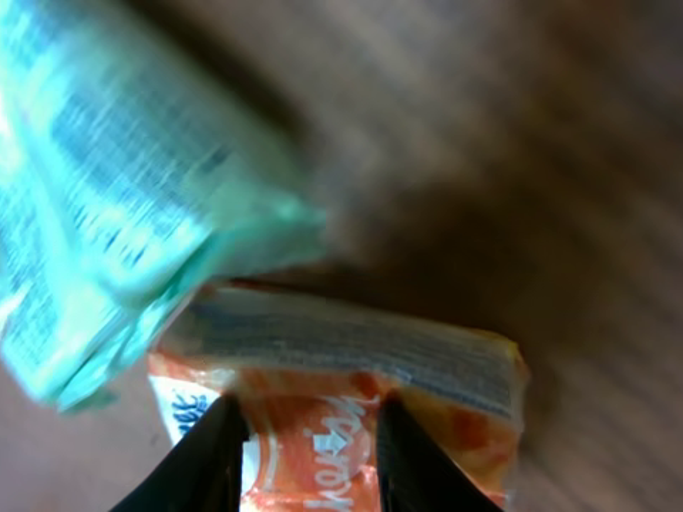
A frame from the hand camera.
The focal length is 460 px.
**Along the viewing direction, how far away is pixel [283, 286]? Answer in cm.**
10.6 cm

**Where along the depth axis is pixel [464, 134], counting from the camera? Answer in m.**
0.079 m

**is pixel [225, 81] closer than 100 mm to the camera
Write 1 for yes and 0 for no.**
1

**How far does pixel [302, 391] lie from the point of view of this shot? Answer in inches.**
3.6 in

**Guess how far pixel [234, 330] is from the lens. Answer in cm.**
9.6 cm

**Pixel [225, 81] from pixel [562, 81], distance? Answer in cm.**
5.7 cm

